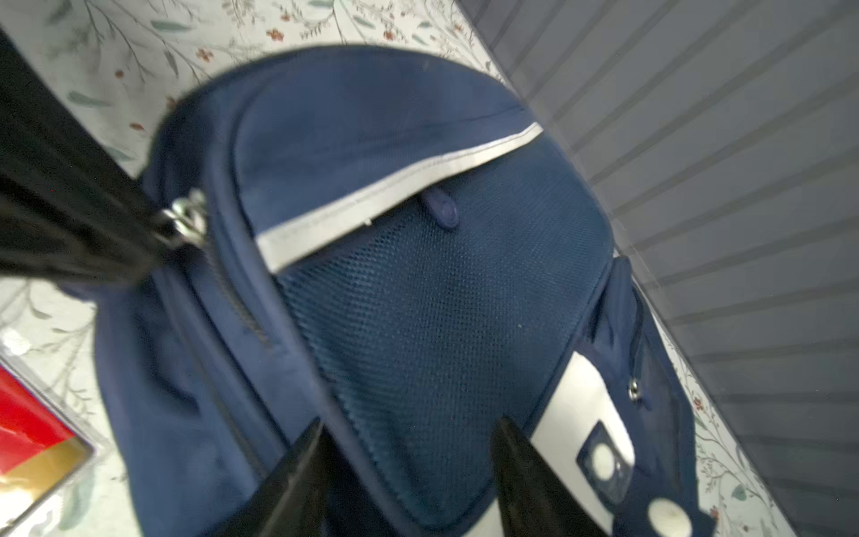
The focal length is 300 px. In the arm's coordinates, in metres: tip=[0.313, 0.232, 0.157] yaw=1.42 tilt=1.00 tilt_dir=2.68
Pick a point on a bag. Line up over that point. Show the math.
Bag: at (395, 287)
Going straight down, the gripper lands at: (410, 433)
Offset right in the picture ≈ -0.008 m
Offset up in the picture ≈ 0.043 m
Picture right, in the arm's axes = (cos(yaw), sin(yaw)) = (cos(1.42), sin(1.42)) = (0.150, 0.989)
Picture up, in the arm's axes = (-sin(yaw), cos(yaw)) = (-0.989, 0.150)
Move = offset right × picture right + offset up × picture up = -0.008 × (0.150, 0.989) + 0.043 × (-0.989, 0.150) = (-0.044, -0.001) m
Target = tip + move = (0.313, 0.232) + (-0.044, -0.001) = (0.269, 0.231) m
Distance to move = √((-0.044)² + (-0.001)²) = 0.044 m
Lined up before moving (within 0.02 m)? 0.044 ≥ 0.02, so no
